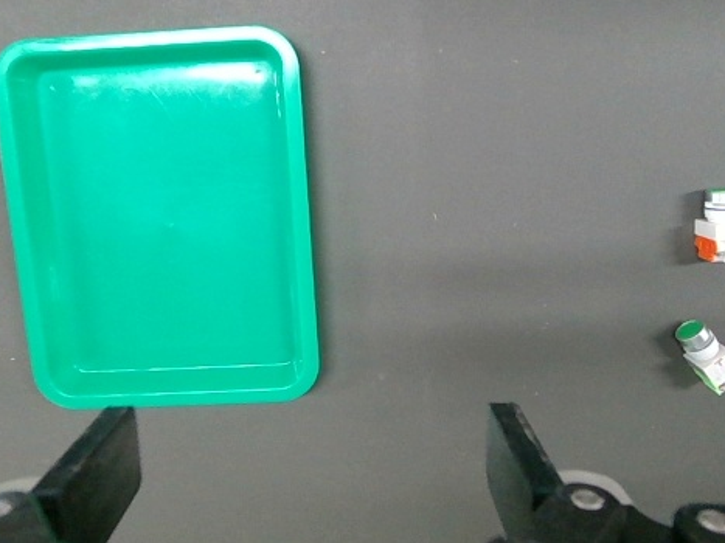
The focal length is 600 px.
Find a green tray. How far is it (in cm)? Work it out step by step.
Location: (152, 149)
Edges: (143, 32), (167, 404)
Size in pixels = sqrt((167 - 143)^2 + (404 - 32)^2) = 373 px
Physical size: about 33.2 cm
Depth = focal length * physical size / size in pixels = 600 * 33.2 / 373 = 53.4 cm
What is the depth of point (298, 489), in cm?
59.4
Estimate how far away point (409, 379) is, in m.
0.57
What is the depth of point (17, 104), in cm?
52.3
